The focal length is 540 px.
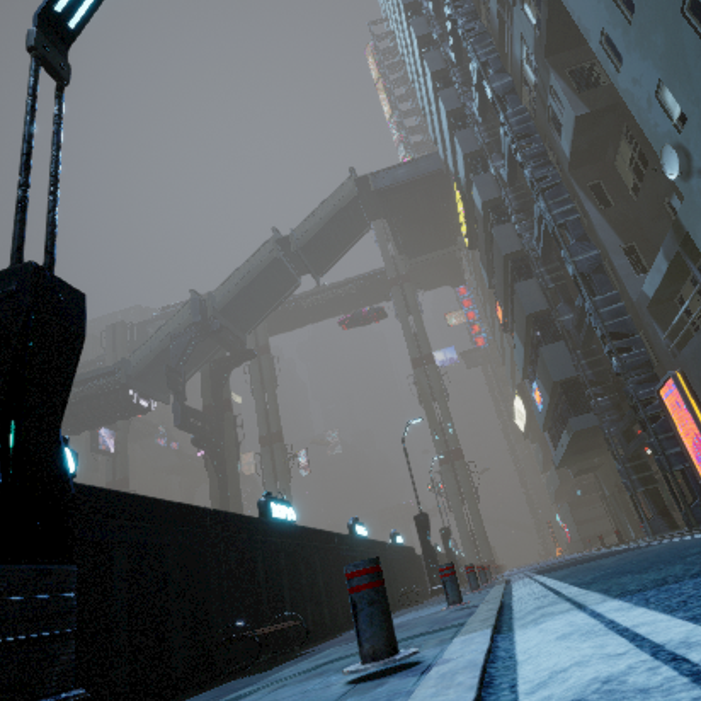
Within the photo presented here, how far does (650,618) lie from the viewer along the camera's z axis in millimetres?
2493

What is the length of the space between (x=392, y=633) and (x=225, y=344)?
38608 millimetres

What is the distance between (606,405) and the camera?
1874cm

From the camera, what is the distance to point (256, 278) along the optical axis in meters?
39.1

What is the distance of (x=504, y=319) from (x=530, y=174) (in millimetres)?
12364

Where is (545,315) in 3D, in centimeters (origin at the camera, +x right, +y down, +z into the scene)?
(818, -153, 2200)

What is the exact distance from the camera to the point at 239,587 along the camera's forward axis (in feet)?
25.1

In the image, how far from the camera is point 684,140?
37.8ft

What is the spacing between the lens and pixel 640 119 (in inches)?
520

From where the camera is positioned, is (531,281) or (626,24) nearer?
(626,24)

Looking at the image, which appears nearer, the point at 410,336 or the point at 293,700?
the point at 293,700

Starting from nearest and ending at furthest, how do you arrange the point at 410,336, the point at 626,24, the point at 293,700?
the point at 293,700 < the point at 626,24 < the point at 410,336

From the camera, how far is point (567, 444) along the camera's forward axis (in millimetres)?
21982

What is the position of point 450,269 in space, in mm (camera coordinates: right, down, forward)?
(10618, -8674, 55851)

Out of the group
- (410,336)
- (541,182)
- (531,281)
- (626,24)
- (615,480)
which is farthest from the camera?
(410,336)

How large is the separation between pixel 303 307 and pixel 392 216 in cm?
1899

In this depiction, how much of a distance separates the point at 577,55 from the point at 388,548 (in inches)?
731

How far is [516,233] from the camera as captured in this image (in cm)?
2315

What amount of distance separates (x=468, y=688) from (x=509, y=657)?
91 cm

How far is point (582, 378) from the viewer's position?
63.6 feet

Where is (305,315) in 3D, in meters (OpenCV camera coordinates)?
(-4.65, -4.09, 59.92)

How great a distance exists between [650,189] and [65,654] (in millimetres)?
19276

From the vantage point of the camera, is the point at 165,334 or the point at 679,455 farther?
the point at 165,334
